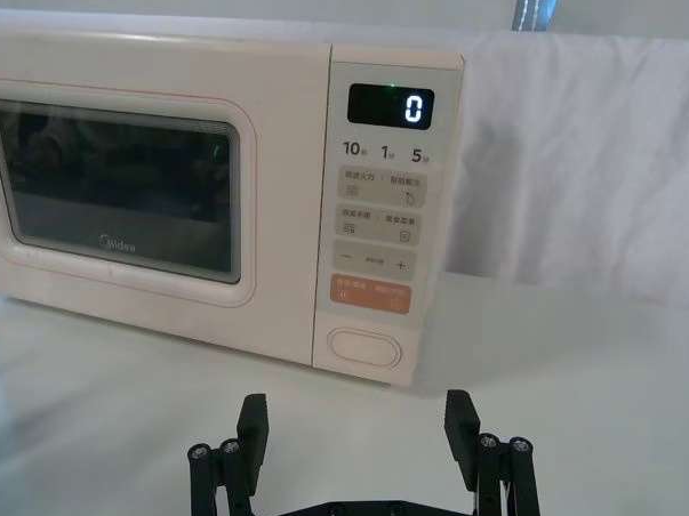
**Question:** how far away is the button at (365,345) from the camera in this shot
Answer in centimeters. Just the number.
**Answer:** 34.2

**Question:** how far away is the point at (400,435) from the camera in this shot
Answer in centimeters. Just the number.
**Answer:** 32.1

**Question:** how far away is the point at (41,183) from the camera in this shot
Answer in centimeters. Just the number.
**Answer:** 36.6

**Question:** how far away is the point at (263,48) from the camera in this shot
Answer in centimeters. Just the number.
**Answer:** 28.3

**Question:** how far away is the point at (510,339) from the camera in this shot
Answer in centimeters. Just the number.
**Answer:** 45.3

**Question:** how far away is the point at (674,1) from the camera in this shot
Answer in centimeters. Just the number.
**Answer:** 61.0

